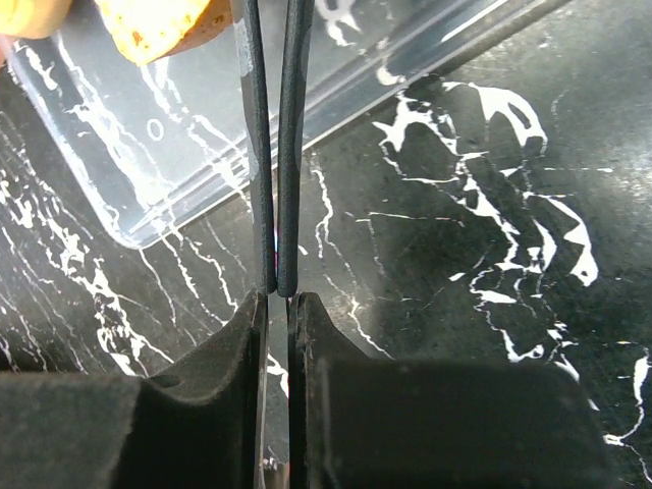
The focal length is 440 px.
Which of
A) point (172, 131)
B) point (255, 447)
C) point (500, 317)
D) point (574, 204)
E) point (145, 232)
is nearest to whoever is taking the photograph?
point (255, 447)

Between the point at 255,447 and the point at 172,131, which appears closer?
the point at 255,447

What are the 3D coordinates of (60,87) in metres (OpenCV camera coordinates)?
(-0.155, -0.092, 0.250)

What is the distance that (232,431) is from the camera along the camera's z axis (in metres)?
0.064

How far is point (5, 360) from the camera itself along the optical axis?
436 mm

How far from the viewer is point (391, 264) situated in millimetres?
191

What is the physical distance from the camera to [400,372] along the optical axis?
3.4cm

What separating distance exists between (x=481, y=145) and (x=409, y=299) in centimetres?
7.1

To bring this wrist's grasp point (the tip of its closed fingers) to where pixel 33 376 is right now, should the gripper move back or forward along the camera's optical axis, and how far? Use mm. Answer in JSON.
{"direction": "back", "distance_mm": 116}

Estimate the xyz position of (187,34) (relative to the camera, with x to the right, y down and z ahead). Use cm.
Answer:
(-4.3, -6.5, 13.4)

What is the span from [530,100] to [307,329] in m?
0.107

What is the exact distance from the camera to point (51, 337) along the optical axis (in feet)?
1.211

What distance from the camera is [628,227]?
0.147 metres

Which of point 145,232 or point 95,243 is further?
point 95,243

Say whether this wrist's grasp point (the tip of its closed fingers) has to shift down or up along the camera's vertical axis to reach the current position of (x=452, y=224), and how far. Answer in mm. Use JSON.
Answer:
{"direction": "up", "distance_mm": 26}

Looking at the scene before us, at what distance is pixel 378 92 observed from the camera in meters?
0.168

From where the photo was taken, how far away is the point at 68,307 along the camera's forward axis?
0.335 metres

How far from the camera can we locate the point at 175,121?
21.9 centimetres

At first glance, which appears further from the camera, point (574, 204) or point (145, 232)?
point (145, 232)

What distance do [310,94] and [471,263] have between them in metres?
0.094

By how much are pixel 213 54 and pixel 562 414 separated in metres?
0.201

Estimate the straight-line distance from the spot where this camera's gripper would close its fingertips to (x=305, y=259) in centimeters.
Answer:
6.5

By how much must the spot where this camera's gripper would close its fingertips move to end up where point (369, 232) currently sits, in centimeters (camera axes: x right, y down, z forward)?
(3.3, -2.4, 4.3)

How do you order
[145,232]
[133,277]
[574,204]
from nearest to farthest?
[574,204] → [145,232] → [133,277]

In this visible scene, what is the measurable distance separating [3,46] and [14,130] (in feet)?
0.196

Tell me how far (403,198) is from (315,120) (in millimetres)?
49

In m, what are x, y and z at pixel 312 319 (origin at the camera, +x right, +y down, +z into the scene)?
(-0.004, 0.019, 0.111)
